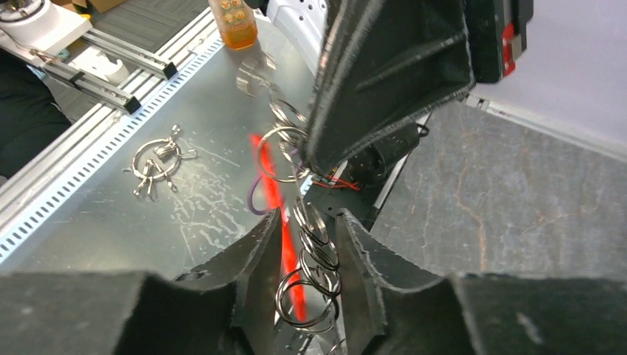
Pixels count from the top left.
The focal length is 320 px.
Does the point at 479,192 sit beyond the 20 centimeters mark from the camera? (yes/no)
Yes
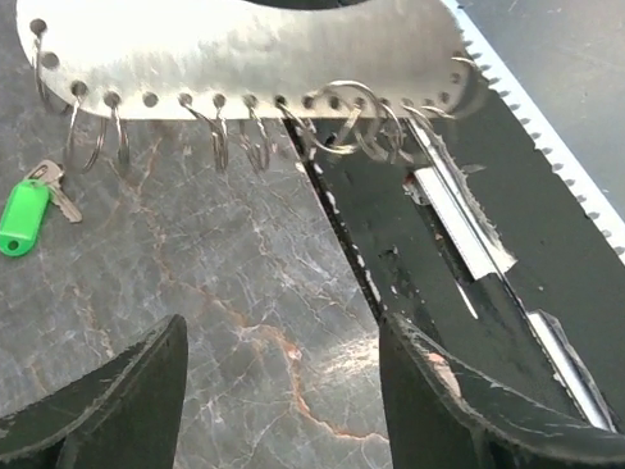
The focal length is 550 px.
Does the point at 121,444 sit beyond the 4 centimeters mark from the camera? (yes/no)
Yes
